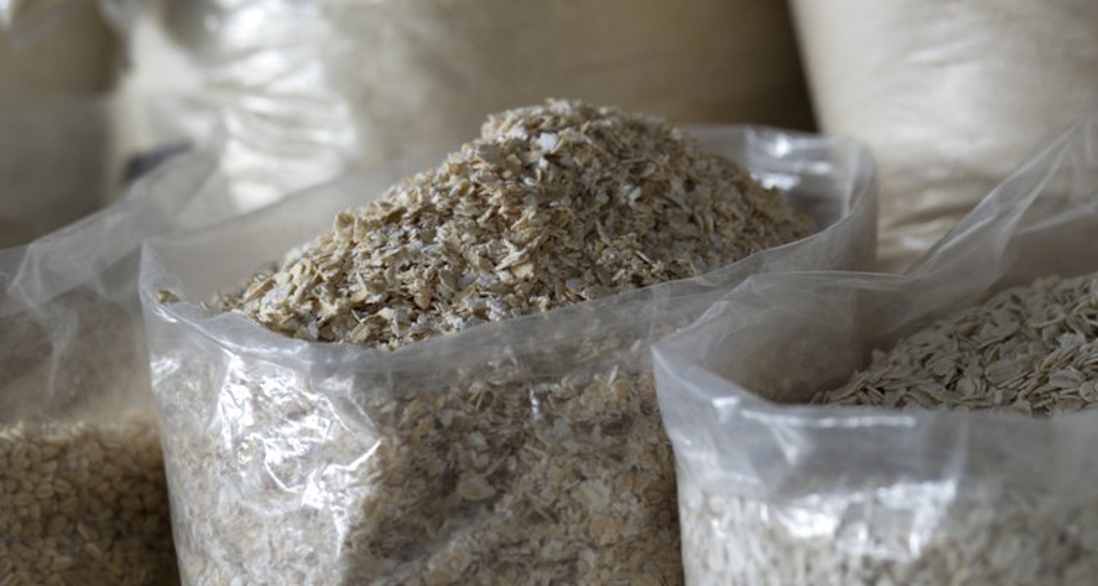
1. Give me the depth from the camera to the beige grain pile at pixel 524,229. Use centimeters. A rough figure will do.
About 50cm
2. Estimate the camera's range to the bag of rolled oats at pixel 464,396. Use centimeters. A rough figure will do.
About 47cm
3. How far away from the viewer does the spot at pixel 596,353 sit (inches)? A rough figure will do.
About 19in
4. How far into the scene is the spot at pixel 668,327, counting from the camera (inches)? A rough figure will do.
About 19in
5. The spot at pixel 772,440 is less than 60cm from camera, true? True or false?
True
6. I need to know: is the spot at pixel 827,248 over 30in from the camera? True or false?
False
